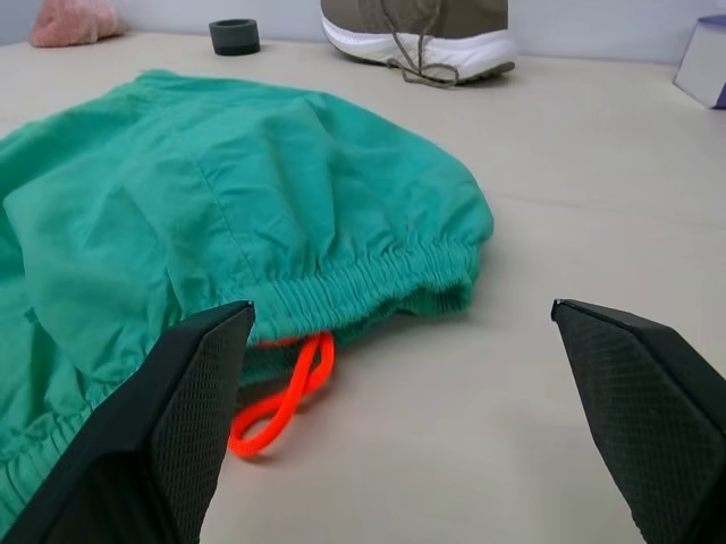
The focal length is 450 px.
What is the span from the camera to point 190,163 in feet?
0.63

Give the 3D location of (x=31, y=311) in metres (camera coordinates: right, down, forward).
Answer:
(-0.129, 0.014, 0.172)

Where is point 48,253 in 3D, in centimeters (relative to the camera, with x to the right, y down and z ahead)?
(-12.4, -0.8, 17.4)

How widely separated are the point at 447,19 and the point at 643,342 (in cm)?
45.7

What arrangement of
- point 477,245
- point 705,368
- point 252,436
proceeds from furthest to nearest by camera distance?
1. point 477,245
2. point 252,436
3. point 705,368

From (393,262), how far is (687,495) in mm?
132

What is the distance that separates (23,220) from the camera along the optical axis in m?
0.19

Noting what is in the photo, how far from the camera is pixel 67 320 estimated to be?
0.518ft

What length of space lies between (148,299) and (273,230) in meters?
0.05

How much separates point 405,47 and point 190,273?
409mm

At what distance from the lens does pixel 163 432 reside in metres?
0.06

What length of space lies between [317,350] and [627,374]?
4.17 inches

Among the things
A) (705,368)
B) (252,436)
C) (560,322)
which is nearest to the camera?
(705,368)

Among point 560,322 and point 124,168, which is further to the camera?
point 124,168

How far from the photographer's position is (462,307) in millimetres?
183

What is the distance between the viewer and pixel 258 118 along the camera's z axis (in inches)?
8.43

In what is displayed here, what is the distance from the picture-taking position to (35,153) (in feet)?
0.77

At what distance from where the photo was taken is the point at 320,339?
0.530 feet

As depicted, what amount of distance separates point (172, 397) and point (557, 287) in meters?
0.18

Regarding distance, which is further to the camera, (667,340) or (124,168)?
(124,168)

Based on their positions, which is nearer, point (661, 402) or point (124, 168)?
point (661, 402)

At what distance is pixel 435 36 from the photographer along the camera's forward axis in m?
0.45

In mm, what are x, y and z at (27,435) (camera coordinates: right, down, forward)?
(-103, 50, 135)
